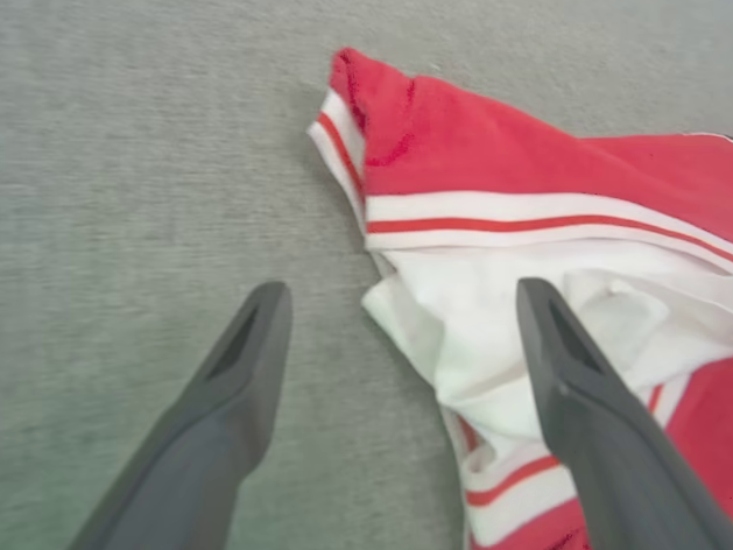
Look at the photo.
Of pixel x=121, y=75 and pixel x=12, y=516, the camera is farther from pixel x=121, y=75.
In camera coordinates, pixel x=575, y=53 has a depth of 27.9 cm.
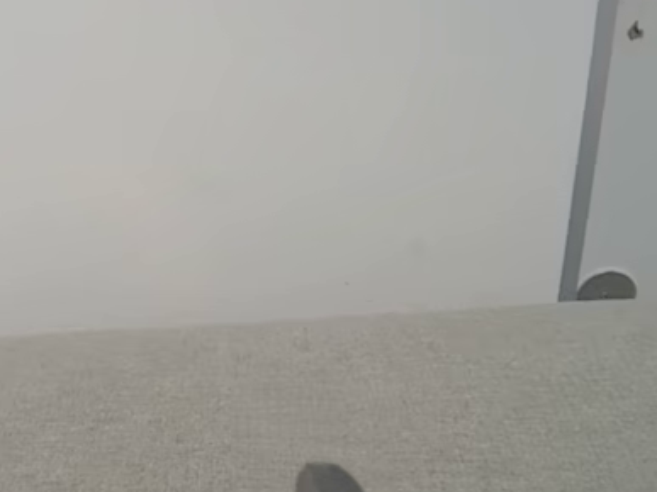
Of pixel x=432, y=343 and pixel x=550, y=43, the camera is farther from pixel x=550, y=43.
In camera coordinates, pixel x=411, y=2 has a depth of 60.1 cm.
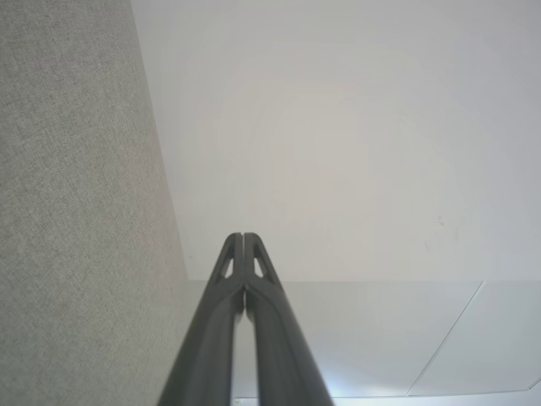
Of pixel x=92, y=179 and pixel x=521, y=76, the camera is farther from pixel x=521, y=76.
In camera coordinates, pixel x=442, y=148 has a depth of 52.4 cm.
